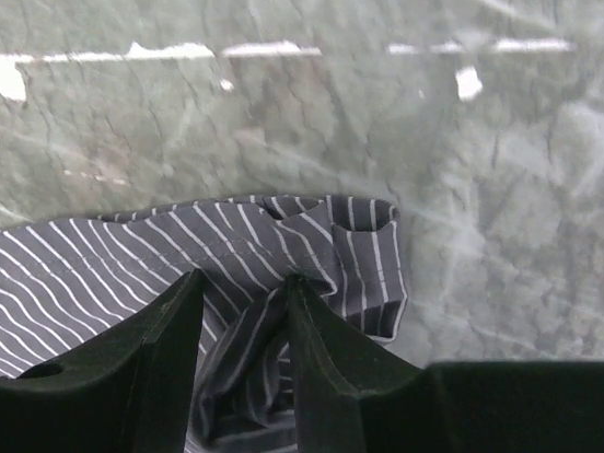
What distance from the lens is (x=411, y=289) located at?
0.151m

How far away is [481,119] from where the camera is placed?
12.4cm

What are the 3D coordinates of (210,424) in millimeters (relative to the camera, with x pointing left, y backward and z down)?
(33, -166, 70)

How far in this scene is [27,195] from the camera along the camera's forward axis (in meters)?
0.146

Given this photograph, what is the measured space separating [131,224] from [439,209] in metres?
0.092

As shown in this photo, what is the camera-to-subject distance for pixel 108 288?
0.154 metres

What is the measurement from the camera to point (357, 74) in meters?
0.121

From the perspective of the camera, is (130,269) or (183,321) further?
(130,269)

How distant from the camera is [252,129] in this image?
13.0 centimetres

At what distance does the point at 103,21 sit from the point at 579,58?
117mm

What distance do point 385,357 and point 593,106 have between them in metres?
0.085

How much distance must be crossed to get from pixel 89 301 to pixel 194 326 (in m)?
0.052

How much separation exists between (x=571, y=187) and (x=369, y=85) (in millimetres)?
60

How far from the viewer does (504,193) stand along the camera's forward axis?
13.3cm

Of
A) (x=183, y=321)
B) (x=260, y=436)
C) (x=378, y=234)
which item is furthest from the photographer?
(x=260, y=436)

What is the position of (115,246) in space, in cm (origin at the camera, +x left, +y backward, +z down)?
(6.0, -14.8, 0.7)

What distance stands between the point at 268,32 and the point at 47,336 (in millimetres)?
131

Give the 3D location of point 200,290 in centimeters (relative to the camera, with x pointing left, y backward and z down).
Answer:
(3.1, -14.1, 1.9)

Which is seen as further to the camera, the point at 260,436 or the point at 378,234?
the point at 260,436

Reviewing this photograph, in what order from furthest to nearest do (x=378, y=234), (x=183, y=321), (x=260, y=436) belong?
(x=260, y=436) > (x=378, y=234) > (x=183, y=321)

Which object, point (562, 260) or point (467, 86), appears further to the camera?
point (562, 260)

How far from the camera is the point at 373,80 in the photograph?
121 mm

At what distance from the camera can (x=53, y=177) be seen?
14.2 cm
